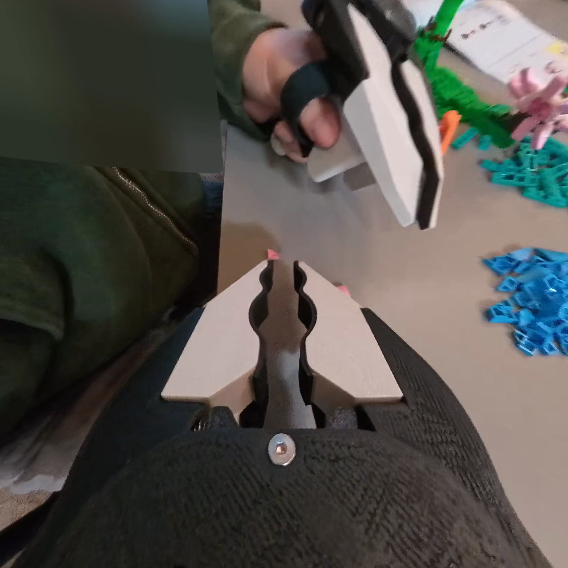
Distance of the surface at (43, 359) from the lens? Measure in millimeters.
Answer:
135
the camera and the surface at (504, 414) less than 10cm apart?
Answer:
No
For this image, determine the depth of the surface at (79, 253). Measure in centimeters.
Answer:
13.4
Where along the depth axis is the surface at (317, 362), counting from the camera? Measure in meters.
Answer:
0.073
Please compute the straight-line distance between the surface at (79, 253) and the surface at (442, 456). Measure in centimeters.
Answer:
18.0
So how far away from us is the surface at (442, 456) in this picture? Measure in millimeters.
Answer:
52
